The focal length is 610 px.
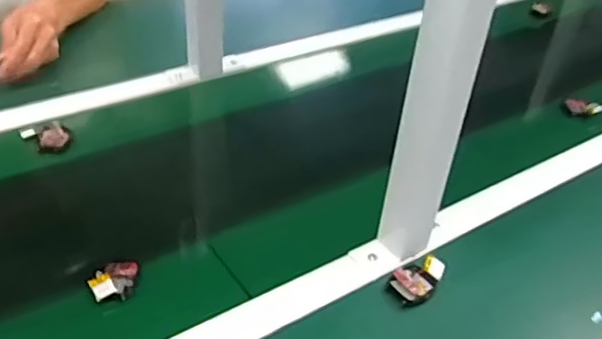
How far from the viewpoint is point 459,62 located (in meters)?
0.499

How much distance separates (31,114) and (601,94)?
1.022 meters

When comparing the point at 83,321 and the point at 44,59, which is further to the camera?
the point at 44,59

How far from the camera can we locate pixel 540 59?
1.399 metres

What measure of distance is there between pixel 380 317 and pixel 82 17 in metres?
0.706

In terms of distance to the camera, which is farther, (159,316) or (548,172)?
(548,172)

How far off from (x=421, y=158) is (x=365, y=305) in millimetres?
146

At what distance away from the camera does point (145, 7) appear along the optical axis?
1.047 meters

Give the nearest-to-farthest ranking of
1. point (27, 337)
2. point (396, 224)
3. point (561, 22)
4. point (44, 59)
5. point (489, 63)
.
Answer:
point (27, 337), point (396, 224), point (44, 59), point (561, 22), point (489, 63)

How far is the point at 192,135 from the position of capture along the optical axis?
0.966 m

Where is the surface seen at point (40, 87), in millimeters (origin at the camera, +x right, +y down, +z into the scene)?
(-376, -117, 875)

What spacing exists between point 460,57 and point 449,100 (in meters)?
0.041

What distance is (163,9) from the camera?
1.055 m

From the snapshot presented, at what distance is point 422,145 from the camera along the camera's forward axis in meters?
0.555

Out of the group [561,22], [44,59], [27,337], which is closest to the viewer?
[27,337]

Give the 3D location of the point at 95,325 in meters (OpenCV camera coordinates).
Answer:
(-0.185, 0.141, 0.550)

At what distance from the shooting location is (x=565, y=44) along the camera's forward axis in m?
1.391

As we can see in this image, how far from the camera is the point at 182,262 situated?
0.596 meters

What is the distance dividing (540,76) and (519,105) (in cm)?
9.7

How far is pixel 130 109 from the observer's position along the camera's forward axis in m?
0.818

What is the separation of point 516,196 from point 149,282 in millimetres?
525

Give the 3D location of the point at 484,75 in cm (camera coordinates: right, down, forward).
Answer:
(46.6, -23.9, 154.3)
